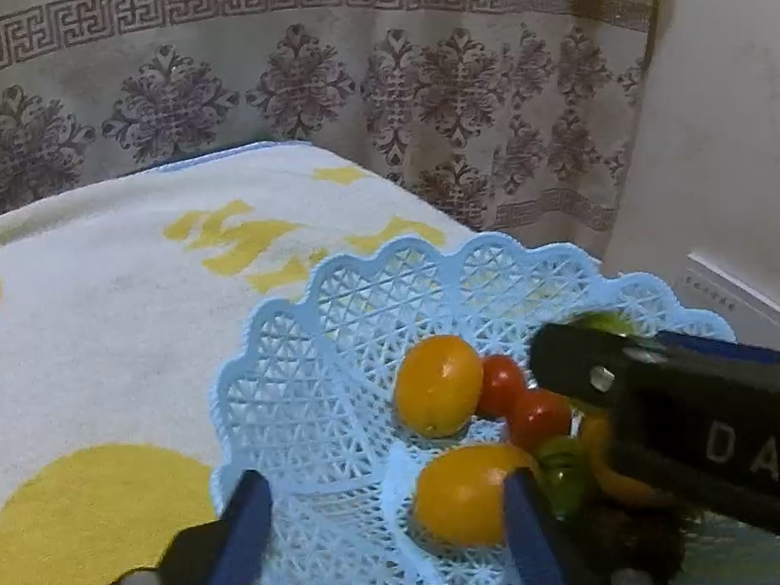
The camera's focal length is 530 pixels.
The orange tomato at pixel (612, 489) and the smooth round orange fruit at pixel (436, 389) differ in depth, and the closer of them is the orange tomato.
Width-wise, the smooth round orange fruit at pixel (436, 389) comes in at 1.3 inches.
